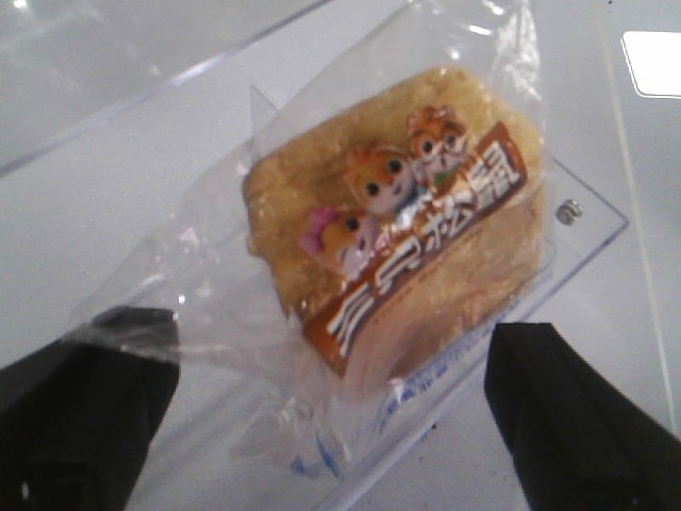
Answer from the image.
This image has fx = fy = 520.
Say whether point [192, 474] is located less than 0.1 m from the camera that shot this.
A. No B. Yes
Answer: A
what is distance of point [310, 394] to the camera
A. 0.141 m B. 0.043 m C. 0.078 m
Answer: A
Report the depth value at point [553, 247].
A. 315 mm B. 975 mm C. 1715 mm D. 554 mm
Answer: A
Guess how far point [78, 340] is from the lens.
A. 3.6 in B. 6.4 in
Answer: A
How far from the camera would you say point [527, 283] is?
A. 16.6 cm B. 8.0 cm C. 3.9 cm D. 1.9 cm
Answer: A
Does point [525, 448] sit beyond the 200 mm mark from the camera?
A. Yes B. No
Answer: B
